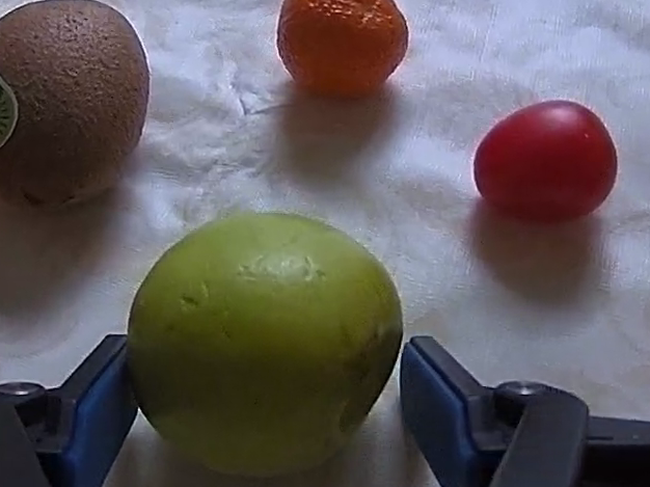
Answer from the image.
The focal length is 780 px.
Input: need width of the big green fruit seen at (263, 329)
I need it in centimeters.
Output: 4.2 cm
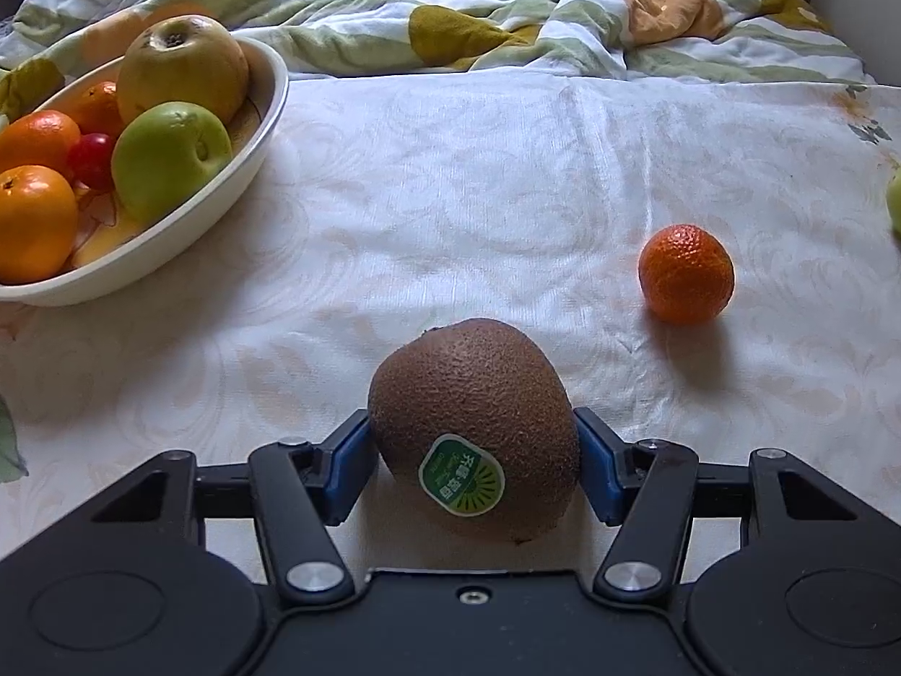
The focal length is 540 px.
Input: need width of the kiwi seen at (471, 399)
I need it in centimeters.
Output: 4.5 cm
